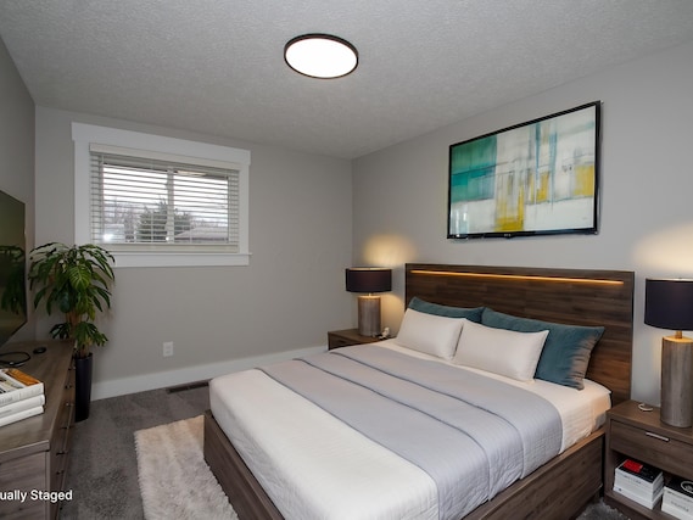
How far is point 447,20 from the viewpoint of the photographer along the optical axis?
6.32 ft

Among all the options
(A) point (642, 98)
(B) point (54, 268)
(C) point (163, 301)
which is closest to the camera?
(A) point (642, 98)

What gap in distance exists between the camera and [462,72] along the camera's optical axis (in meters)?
2.49

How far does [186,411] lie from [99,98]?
8.77 ft

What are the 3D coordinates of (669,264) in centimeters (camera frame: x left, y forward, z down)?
(-194, 217, 3)

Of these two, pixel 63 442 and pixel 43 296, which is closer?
pixel 63 442

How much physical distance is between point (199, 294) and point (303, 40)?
275 cm

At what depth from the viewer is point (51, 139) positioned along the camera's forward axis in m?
3.15

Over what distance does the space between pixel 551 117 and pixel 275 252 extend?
3.03 metres

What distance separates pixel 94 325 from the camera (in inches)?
123

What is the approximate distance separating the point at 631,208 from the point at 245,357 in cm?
378

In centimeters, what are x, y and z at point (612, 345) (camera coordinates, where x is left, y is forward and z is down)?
(-174, 237, 56)

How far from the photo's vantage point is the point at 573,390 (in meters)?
2.21

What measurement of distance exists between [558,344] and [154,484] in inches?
105

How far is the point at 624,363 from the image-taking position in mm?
2314

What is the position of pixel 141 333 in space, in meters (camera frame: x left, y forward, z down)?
(1.99, 3.57, 0.71)

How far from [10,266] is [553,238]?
11.6 ft

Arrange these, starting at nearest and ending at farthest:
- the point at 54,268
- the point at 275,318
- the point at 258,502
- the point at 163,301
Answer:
the point at 258,502 < the point at 54,268 < the point at 163,301 < the point at 275,318

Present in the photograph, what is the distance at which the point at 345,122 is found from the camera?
3453 mm

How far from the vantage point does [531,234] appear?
285 cm

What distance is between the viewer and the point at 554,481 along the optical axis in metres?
1.81

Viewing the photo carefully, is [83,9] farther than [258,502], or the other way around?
[83,9]

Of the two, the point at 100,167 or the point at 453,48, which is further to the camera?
the point at 100,167
